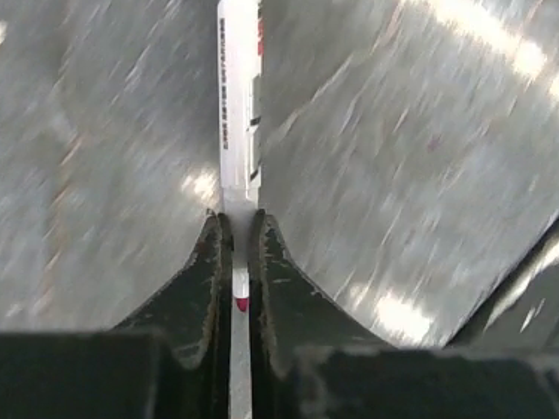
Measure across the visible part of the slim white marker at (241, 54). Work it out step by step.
Real span ≈ 1.0 cm
Opposite edges: (218, 54), (261, 54)
Apparent span = 261 − 218 = 43 px
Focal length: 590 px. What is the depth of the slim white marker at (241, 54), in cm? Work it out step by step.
Distance from the camera = focal length × real span / apparent span = 590 × 1.0 / 43 = 13.7 cm
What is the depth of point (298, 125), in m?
0.153
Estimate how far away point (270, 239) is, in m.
0.127
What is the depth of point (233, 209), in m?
0.142
